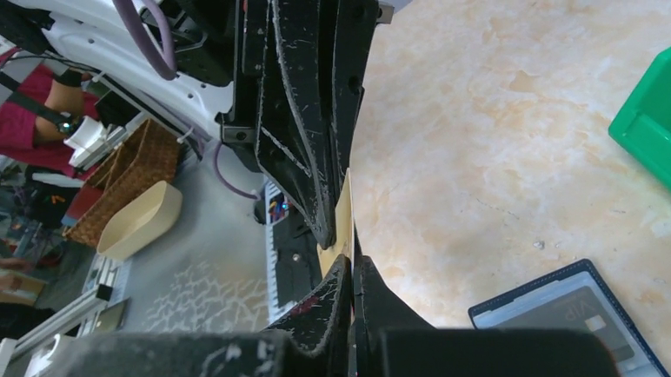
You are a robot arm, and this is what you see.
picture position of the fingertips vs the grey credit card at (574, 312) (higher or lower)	Higher
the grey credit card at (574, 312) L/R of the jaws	Right
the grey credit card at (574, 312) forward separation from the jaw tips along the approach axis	3.8 cm
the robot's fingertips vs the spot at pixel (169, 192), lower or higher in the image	Lower
